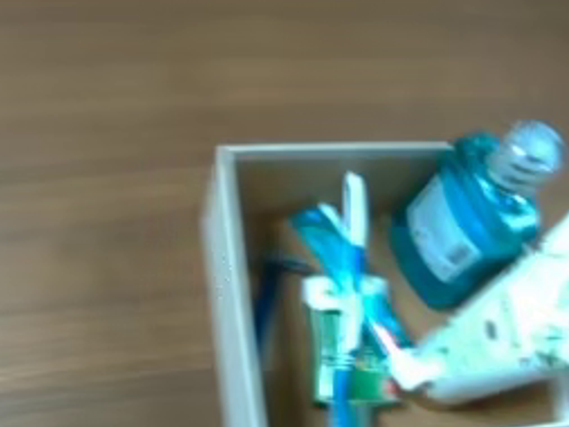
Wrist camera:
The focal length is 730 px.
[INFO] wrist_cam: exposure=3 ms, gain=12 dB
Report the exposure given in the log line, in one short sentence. The exposure is 3 ms.
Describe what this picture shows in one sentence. A blurry view from above shows an open box with pale edges on a brown wood-grain surface, holding a blue-green bottle with a clear cap, a white item with green markings, and several blue, white and green items.
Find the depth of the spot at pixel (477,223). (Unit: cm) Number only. 44.3
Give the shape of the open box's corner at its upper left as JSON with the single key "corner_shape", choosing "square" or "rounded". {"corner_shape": "square"}
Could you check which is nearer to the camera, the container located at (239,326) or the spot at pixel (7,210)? container located at (239,326)
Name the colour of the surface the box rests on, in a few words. Brown, with a wood grain
